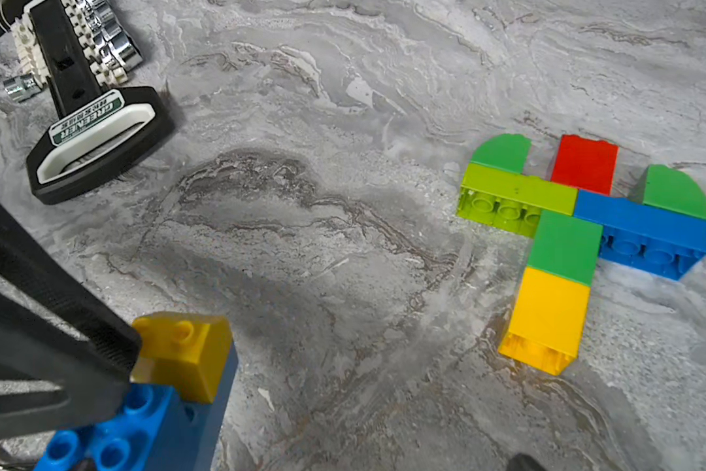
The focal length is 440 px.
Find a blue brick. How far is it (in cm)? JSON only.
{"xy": [654, 241], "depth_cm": 24.4}
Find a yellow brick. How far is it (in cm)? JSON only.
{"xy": [550, 309], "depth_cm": 22.8}
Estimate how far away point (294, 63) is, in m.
0.41
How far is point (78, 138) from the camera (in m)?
0.39
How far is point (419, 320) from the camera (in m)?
0.27
